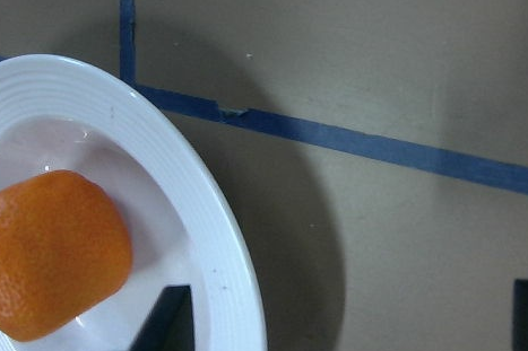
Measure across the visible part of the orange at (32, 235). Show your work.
Actual size ≈ 6.5 cm
Edges: (3, 190), (81, 312)
Size in the image = √((81 - 3)² + (312 - 190)²) = 145 px
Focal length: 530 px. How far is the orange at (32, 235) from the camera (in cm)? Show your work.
Depth = focal length × actual size / size in the image = 530 × 6.5 / 145 = 23.8 cm
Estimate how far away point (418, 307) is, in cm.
20.9
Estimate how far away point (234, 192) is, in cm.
24.0
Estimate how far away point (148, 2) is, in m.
0.244
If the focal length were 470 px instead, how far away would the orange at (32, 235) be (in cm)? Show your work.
Depth = focal length × actual size / size in the image = 470 × 6.5 / 145 = 21.1 cm
